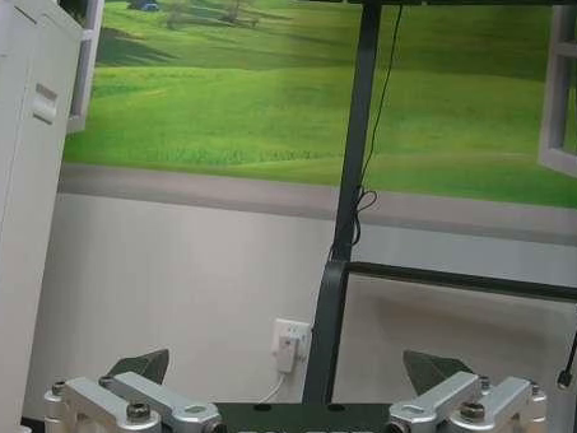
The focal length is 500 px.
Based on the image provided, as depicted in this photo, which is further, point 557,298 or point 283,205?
point 283,205

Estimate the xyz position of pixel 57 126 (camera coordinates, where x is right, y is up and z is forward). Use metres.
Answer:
(-0.519, 0.202, 1.104)

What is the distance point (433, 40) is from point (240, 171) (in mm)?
566

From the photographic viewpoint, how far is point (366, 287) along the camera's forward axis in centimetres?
119.2

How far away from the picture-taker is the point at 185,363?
1238mm

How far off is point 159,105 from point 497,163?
33.78 inches

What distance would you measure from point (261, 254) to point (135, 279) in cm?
34.5

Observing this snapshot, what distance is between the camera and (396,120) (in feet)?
4.046

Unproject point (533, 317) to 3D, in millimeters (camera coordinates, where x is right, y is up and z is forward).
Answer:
(546, -228, 1129)

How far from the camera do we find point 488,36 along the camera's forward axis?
4.016 ft

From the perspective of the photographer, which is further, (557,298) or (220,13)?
(220,13)

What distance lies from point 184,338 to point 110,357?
21.4 cm

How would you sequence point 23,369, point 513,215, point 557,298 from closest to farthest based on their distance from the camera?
point 557,298
point 23,369
point 513,215

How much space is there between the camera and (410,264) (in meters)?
1.184

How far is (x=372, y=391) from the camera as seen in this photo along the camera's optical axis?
1162 mm

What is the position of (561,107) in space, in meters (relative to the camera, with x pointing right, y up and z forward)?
(0.619, 0.247, 1.179)

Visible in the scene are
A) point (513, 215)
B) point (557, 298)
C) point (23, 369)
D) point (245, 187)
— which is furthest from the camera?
point (245, 187)

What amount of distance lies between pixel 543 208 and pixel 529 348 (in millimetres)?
317

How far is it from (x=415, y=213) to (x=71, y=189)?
90.9 centimetres

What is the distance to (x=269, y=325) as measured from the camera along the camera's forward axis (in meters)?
1.217

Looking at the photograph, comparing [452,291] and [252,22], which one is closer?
[452,291]

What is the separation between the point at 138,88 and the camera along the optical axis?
135.1 cm

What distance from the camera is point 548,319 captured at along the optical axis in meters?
1.124
